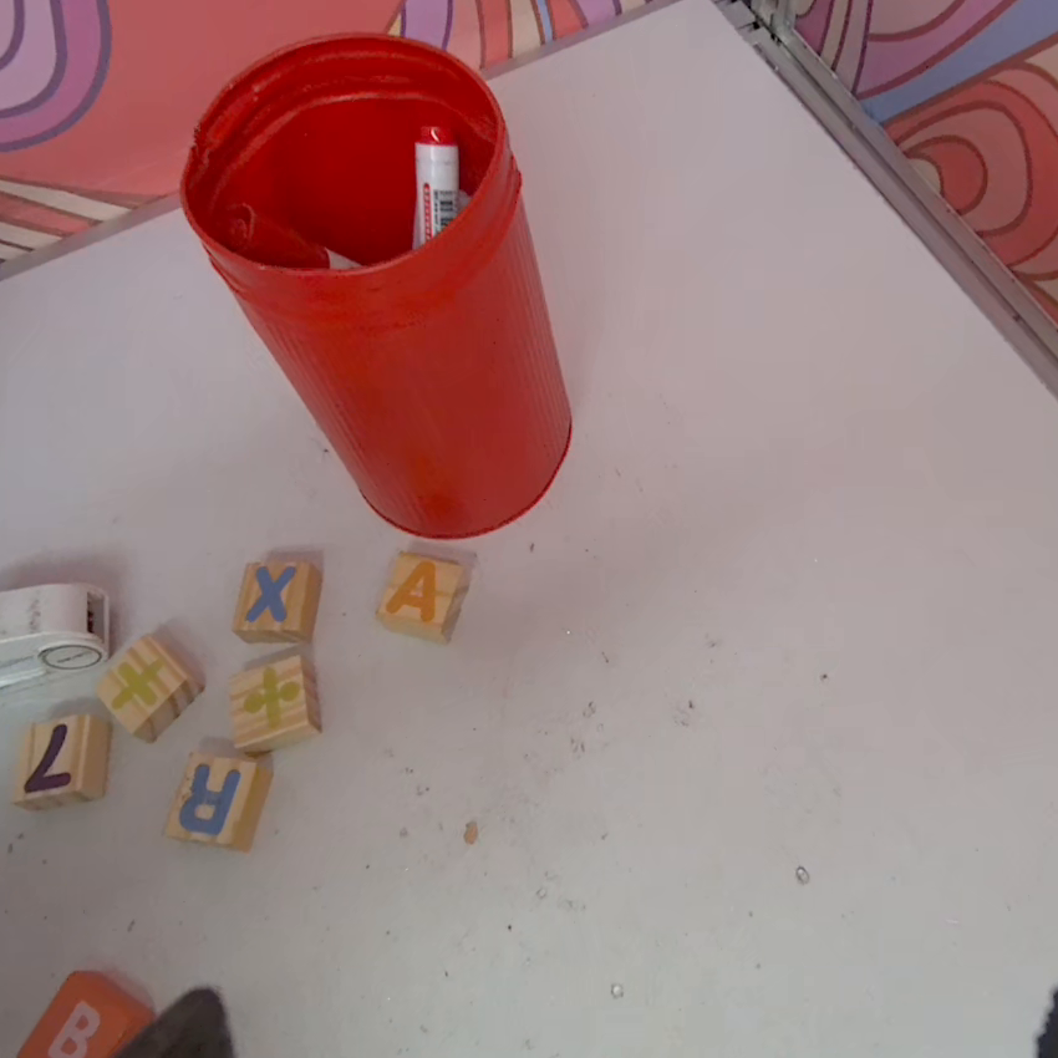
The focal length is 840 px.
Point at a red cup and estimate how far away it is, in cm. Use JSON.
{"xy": [415, 342], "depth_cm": 28.0}
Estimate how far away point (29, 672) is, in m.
0.358
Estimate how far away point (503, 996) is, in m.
0.304
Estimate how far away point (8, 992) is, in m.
0.315
